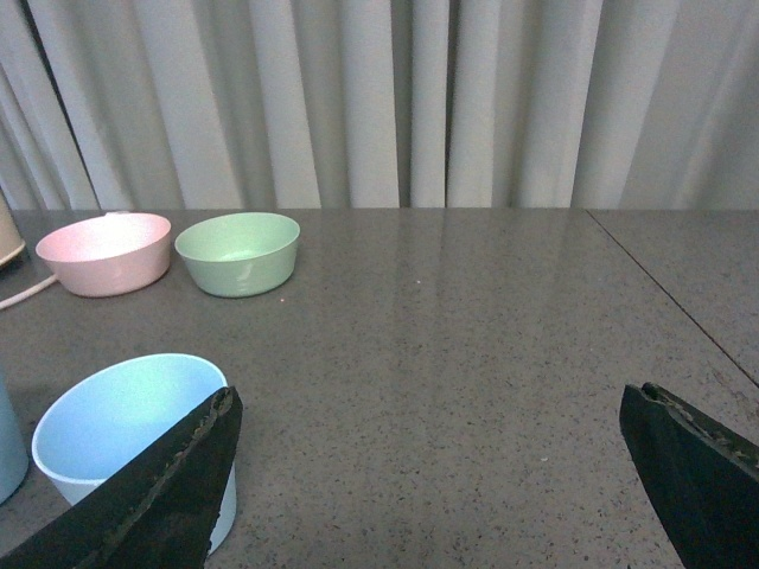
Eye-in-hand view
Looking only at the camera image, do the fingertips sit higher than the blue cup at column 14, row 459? Yes.
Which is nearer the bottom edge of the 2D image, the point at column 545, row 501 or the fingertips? The point at column 545, row 501 is closer to the bottom edge than the fingertips.
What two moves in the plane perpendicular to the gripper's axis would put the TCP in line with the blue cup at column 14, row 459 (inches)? Shift 8.4 inches to the left and 5.7 inches down.
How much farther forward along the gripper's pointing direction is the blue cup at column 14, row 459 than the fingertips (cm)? 10.4 centimeters forward.
